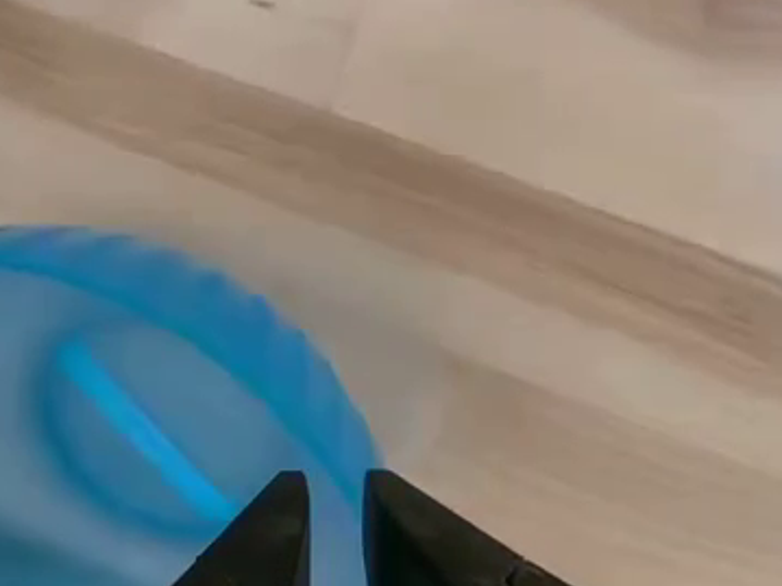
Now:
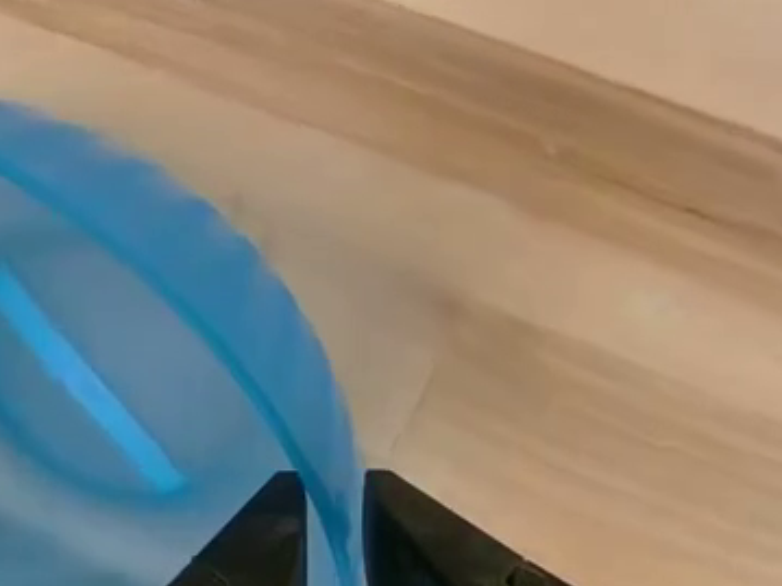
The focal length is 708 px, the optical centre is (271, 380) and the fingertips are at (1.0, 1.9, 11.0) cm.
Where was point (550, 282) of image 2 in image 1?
[539, 347]
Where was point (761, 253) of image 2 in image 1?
[705, 331]
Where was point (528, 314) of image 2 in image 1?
[522, 373]
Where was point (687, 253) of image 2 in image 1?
[647, 329]
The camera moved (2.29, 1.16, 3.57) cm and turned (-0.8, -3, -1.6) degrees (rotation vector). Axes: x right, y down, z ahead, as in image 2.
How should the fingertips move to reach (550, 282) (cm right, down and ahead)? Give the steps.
Same point in image 1: (539, 347)
Lens distortion: small
Corrected for the turn = (539, 347) rotated by (0.8, 3, 1.6) degrees = (583, 344)
Parallax in y = 344 − 282 = 62 px
Pixels from centre = 344 − 380 = -36 px
Depth = (focal length × move down − pixels from centre × move ahead) ÷ parallax = (708 × 1.16 − (-36) × 3.57) ÷ 62 = (821.28 − (-128.52)) ÷ 62 = 949.8 ÷ 62 = 15.3 cm
Right of the camera = (x − centre x) × depth ÷ focal length = (550 − 271) × 15.3 ÷ 708 = 6.0 cm
Down from the camera = (y − centre y) × depth ÷ focal length = (282 − 380) × 15.3 ÷ 708 = -2.1 cm
Offset = (right, down, depth) − fingertips = (6.0, -2.1, 15.3) − (1.0, 1.9, 11.0) = (5.0, -4.0, 4.3) cm
Would closing now pinch that exact spot? no
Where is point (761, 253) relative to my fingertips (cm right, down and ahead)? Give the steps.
Same point in image 1: (705, 331)
Lens distortion: small
Corrected for the turn = (705, 331) rotated by (0.8, 3, 1.6) degrees = (760, 332)
Parallax in y = 332 − 253 = 79 px
Pixels from centre = 332 − 380 = -48 px
Depth = (focal length × move down − pixels from centre × move ahead) ÷ parallax = (708 × 1.16 − (-48) × 3.57) ÷ 79 = (821.28 − (-171.36)) ÷ 79 = 992.64 ÷ 79 = 12.6 cm
Right of the camera ≈ 8.9 cm
Down from the camera ≈ -2.3 cm
Offset = (right, down, depth) − fingertips = (8.9, -2.3, 12.6) − (1.0, 1.9, 11.0) = (7.9, -4.2, 1.6) cm
Would closing now pinch that exact spot? no
